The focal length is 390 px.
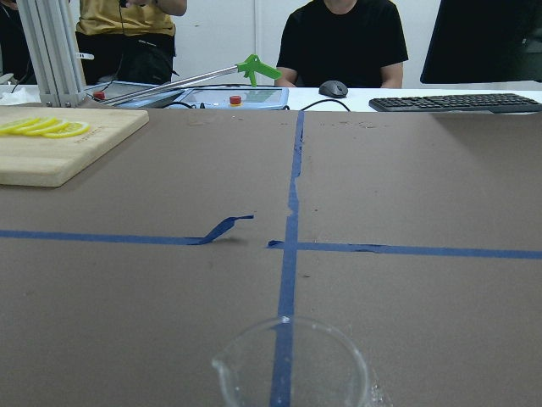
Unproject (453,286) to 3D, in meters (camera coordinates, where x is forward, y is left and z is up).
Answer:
(0.262, -0.121, -0.056)

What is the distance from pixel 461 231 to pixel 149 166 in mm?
327

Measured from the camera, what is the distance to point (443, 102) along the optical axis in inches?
41.44

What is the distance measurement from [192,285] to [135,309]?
39 mm

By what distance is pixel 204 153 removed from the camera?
0.484 metres

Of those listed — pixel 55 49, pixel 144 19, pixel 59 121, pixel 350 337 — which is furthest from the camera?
pixel 144 19

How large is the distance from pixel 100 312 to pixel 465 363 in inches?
8.31

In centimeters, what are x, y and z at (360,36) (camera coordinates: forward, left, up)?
(146.9, -33.1, 62.3)

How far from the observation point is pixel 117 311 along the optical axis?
24.1cm

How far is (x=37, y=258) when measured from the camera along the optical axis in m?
0.290

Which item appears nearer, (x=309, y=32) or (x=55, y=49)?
(x=55, y=49)

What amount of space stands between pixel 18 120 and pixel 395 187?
487mm

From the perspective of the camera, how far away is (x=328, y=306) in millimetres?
245

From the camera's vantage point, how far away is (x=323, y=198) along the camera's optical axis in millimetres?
375

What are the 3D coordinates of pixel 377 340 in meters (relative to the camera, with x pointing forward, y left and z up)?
(0.221, -0.059, -0.078)

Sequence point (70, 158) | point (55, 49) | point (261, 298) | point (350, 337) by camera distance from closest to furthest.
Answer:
point (350, 337) → point (261, 298) → point (70, 158) → point (55, 49)

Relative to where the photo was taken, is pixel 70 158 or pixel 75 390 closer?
pixel 75 390

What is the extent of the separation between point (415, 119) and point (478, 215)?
0.309 metres

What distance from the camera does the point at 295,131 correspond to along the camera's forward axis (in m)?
0.565

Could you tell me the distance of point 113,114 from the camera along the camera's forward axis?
573 millimetres

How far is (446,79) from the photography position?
2.244 feet

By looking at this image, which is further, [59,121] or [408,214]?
[59,121]

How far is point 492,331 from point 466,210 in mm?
153
